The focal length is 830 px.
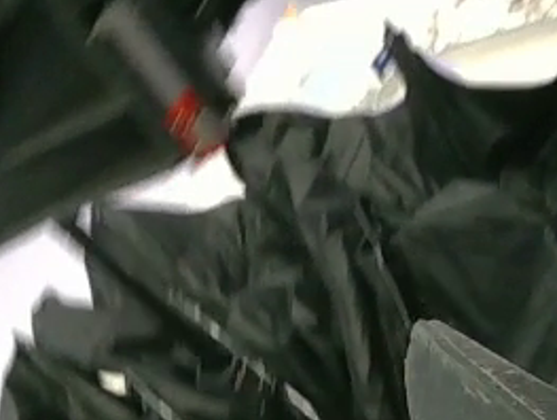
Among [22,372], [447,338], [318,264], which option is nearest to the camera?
[447,338]

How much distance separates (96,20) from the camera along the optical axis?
0.199 metres

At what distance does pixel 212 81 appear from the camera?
21.1 cm

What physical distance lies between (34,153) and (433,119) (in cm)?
28.5

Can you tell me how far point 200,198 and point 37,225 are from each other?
0.577 meters

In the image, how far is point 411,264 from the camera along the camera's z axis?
39.4 cm

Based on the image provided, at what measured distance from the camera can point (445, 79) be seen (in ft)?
1.538

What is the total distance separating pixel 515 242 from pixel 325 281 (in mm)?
109

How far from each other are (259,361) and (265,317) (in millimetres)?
26

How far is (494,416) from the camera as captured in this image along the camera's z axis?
106 mm

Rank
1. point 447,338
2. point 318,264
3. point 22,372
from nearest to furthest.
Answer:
point 447,338 → point 318,264 → point 22,372

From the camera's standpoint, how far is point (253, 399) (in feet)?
1.426

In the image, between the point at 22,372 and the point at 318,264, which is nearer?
the point at 318,264

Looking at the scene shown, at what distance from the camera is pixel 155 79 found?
0.678 ft

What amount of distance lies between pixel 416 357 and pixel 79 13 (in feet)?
0.376

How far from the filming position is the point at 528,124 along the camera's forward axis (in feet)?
1.461

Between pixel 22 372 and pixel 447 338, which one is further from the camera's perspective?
pixel 22 372

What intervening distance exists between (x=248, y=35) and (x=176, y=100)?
2.678ft

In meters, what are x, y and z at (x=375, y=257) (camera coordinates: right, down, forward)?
(0.045, 0.023, 0.400)

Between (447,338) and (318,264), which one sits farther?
(318,264)

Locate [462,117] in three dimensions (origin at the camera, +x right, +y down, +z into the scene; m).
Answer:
(0.098, -0.049, 0.459)

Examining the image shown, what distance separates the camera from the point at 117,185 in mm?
242

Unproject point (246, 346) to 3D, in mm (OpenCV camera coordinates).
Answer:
(-18, 75, 453)
